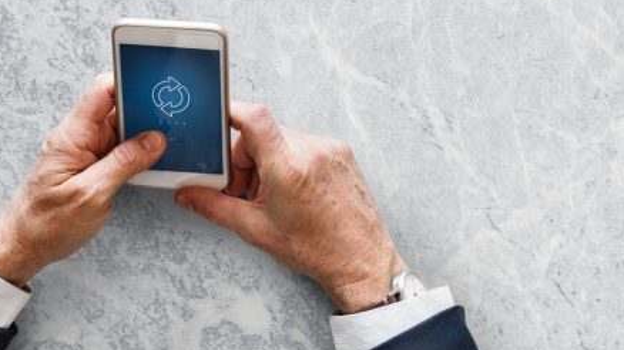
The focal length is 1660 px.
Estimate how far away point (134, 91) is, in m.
1.19
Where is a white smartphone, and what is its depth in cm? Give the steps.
Pixel: (175, 98)
Edge pixels: (153, 20), (200, 185)
Apparent span = sqrt((200 - 153)^2 + (185 - 20)^2) = 172 px
Actual span ≈ 12.2 cm
Depth = focal length * actual span / apparent span = 1660 * 12.2 / 172 = 117.7 cm
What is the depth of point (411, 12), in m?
1.27
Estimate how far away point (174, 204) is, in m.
1.26
